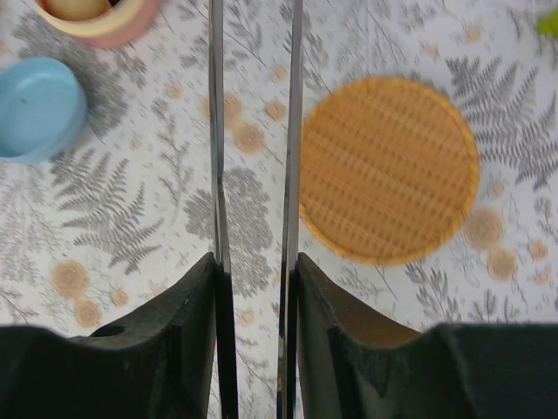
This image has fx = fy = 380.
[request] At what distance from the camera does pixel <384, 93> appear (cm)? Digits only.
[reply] 36.6
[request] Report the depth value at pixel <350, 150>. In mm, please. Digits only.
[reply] 375
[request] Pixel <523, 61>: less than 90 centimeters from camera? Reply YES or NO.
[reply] YES
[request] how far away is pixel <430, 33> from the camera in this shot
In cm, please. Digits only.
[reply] 38.4
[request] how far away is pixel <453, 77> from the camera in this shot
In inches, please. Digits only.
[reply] 15.1
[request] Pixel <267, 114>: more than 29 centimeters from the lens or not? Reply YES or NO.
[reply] YES
